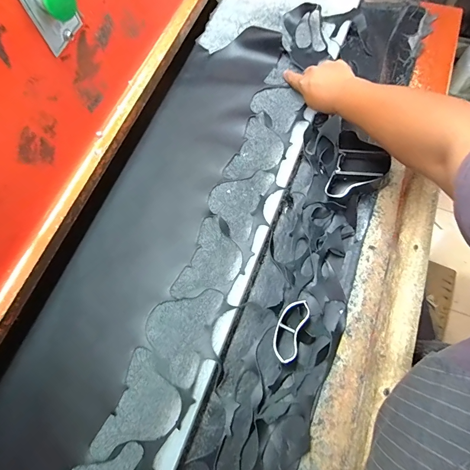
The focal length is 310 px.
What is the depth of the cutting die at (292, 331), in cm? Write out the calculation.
Opposite edges: (302, 299), (281, 363)
Actual size: about 9.6 cm
Size in pixels = sqrt((302 - 281)^2 + (363 - 299)^2) = 67 px
Distance from the camera = focal length * actual size / size in pixels = 310 * 9.6 / 67 = 44.4 cm
